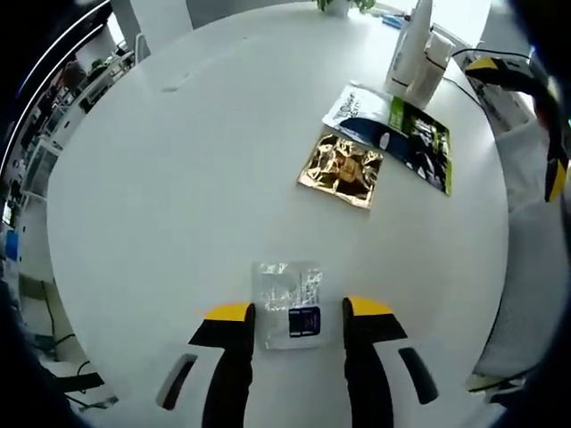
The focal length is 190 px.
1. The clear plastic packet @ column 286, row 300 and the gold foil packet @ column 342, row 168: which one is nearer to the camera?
Closer: the clear plastic packet
